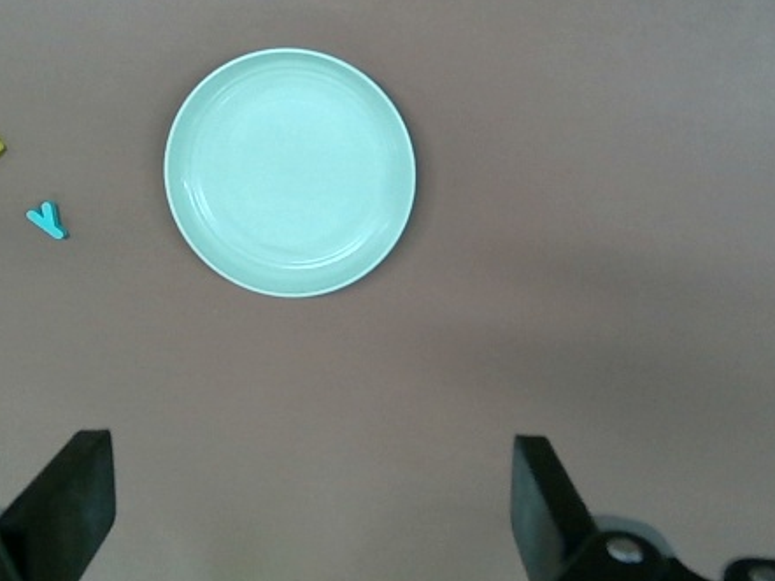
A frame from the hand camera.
Q1. Could you tell me the side and height adjustment to line the gripper up with the pale mint-green plate @ [286, 155]? In cm, please. Number only. Use signs: + is right and down.
A1. [-4.8, -5.3]

Q2. If the gripper moves 20 cm in the direction it points, is it still short of the pale mint-green plate @ [286, 155], or not?
A2. Yes.

